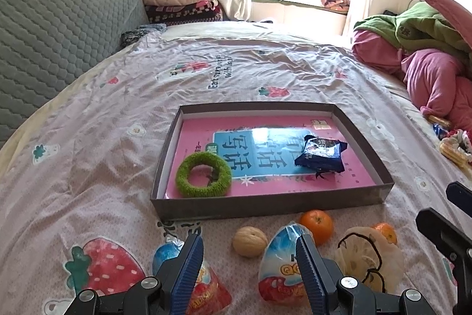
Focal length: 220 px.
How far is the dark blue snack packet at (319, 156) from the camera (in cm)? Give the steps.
Real span ≈ 5.7 cm
Edges: (301, 153), (342, 160)
Apparent span = √((342 - 301)² + (160 - 153)²) = 42 px
Distance from the camera = focal length × real span / apparent span = 220 × 5.7 / 42 = 29.9 cm
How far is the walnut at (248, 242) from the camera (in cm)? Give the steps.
Real span ≈ 3.2 cm
Edges: (242, 256), (257, 227)
Apparent span = √((257 - 242)² + (256 - 227)²) = 33 px
Distance from the camera = focal length × real span / apparent span = 220 × 3.2 / 33 = 21.3 cm
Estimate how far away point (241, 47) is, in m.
0.73
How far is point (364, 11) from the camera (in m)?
1.98
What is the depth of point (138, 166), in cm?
30.5
